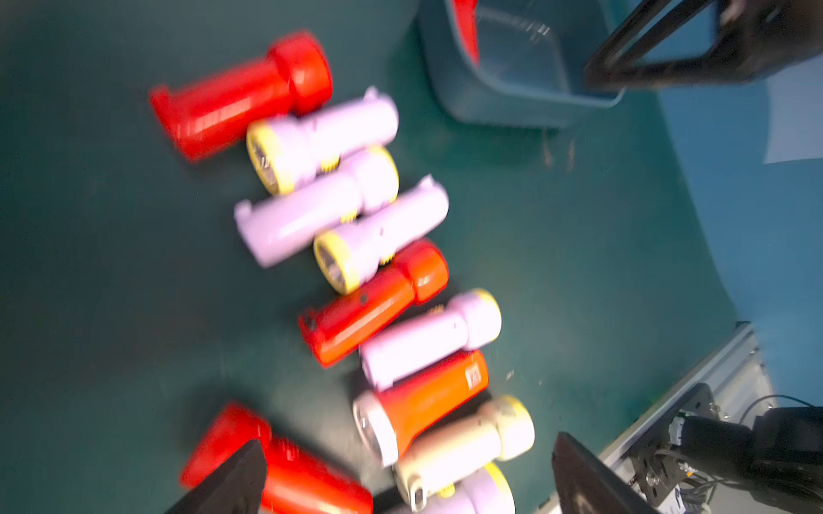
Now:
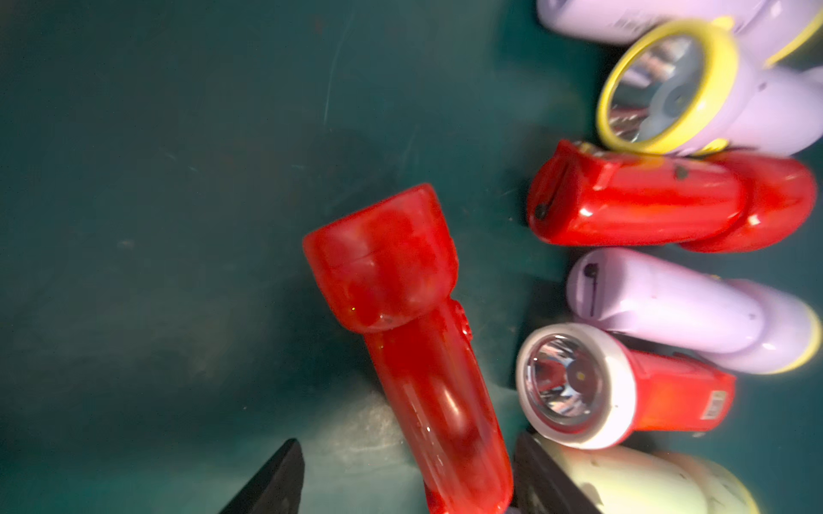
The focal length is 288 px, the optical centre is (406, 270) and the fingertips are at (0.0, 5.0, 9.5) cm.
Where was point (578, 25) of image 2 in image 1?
[277, 257]
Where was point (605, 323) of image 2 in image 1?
[376, 386]
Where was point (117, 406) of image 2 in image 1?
out of view
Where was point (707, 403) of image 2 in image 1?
[467, 379]
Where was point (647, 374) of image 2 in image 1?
[408, 399]
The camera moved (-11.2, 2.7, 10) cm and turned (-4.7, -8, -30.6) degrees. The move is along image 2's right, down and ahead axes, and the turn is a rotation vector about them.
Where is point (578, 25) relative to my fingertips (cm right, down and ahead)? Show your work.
In image 1: (277, 257)
Lens distortion: small
Corrected for the turn = (277, 257) rotated by (4.7, 8, 30.6) degrees = (349, 184)
Disparity in x = 349 - 578 = -229 px
Pixels from centre = 349 - 406 = -57 px
Depth = (focal length * move right - pixels from centre * move ahead) / disparity = (288 * (-11.2) - (-57) * 10) / (-229) = (-3225.6 - (-570)) / (-229) = -2655.6 / (-229) = 11.6 cm
Right of the camera ~ 7.0 cm
Down from the camera ~ -9.3 cm
From the fingertips = (right, down, depth) - fingertips = (7.0, -9.3, 11.6) - (0.0, 5.0, 9.5) = (7.0, -14.3, 2.1) cm
Between the fingers? no
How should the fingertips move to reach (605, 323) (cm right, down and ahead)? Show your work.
In image 1: (376, 386)
Lens distortion: small
Corrected for the turn = (376, 386) rotated by (4.7, 8, 30.6) degrees = (368, 339)
Disparity in x = 368 - 605 = -237 px
Pixels from centre = 368 - 406 = -38 px
Depth = (focal length * move right - pixels from centre * move ahead) / disparity = (288 * (-11.2) - (-38) * 10) / (-237) = (-3225.6 - (-380)) / (-237) = -2845.6 / (-237) = 12.0 cm
Right of the camera ~ 8.3 cm
Down from the camera ~ 2.0 cm
From the fingertips = (right, down, depth) - fingertips = (8.3, 2.0, 12.0) - (0.0, 5.0, 9.5) = (8.3, -3.0, 2.5) cm
Between the fingers? no
